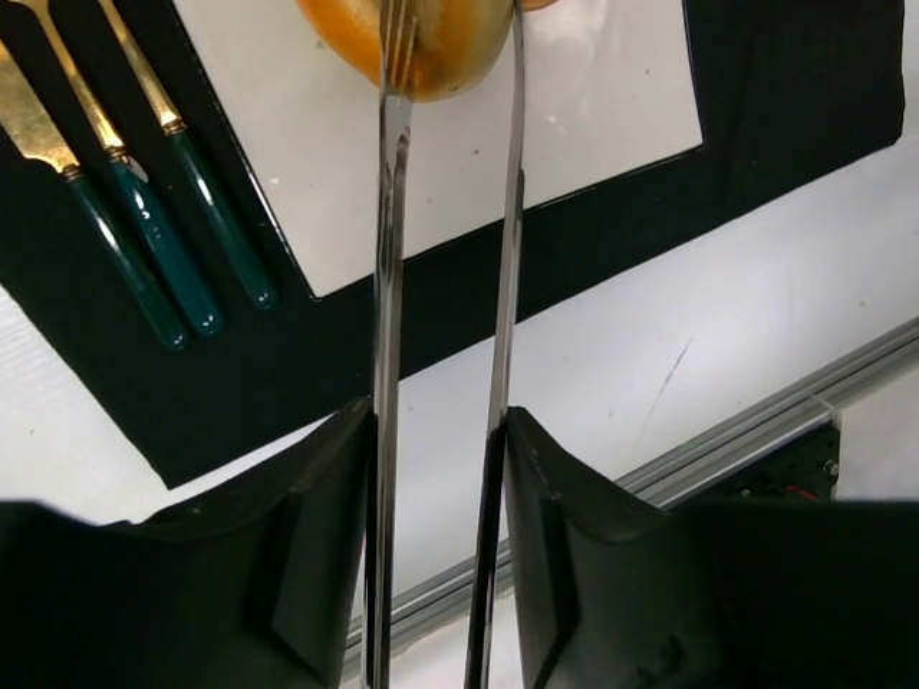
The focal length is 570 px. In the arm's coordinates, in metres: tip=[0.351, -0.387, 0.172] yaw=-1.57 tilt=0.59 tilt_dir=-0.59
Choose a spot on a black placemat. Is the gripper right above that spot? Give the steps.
Black placemat: at (776, 86)
Where the gripper would land: (352, 282)
Gap right in the picture: about 0.237 m
Gap up in the picture: about 0.088 m
Picture right, in the arm's axes = (cos(yaw), sin(yaw)) = (cos(-1.57), sin(-1.57)) = (0.001, -1.000)
Picture up, in the arm's axes = (-sin(yaw), cos(yaw)) = (1.000, 0.001)
Move = gap right * picture right + gap up * picture up = 0.237 * (0.001, -1.000) + 0.088 * (1.000, 0.001) = (0.088, -0.237) m
Target = tip + move = (0.351, -0.387) + (0.088, -0.237) = (0.439, -0.624) m
Distance to move = sqrt(0.088^2 + (-0.237)^2) = 0.253 m
Lined up (within 0.02 m)? 0.253 >= 0.02, so no
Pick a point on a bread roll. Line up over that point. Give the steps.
Bread roll: at (438, 65)
Where the gripper would land: (352, 282)
Gap right in the picture: about 0.029 m
Gap up in the picture: about 0.089 m
Picture right, in the arm's axes = (cos(yaw), sin(yaw)) = (cos(-1.57), sin(-1.57)) = (0.001, -1.000)
Picture up, in the arm's axes = (-sin(yaw), cos(yaw)) = (1.000, 0.001)
Move = gap right * picture right + gap up * picture up = 0.029 * (0.001, -1.000) + 0.089 * (1.000, 0.001) = (0.089, -0.029) m
Target = tip + move = (0.351, -0.387) + (0.089, -0.029) = (0.440, -0.416) m
Distance to move = sqrt(0.089^2 + (-0.029)^2) = 0.094 m
Lined up before moving (within 0.02 m)? 0.094 >= 0.02, so no
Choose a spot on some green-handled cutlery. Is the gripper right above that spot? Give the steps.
Green-handled cutlery: at (158, 244)
Where the gripper would land: (352, 282)
Gap right in the picture: about -0.079 m
Gap up in the picture: about 0.021 m
Picture right, in the arm's axes = (cos(yaw), sin(yaw)) = (cos(-1.57), sin(-1.57)) = (0.001, -1.000)
Picture up, in the arm's axes = (-sin(yaw), cos(yaw)) = (1.000, 0.001)
Move = gap right * picture right + gap up * picture up = -0.079 * (0.001, -1.000) + 0.021 * (1.000, 0.001) = (0.021, 0.079) m
Target = tip + move = (0.351, -0.387) + (0.021, 0.079) = (0.372, -0.308) m
Distance to move = sqrt(0.021^2 + 0.079^2) = 0.082 m
Lined up (within 0.02 m)? 0.082 >= 0.02, so no
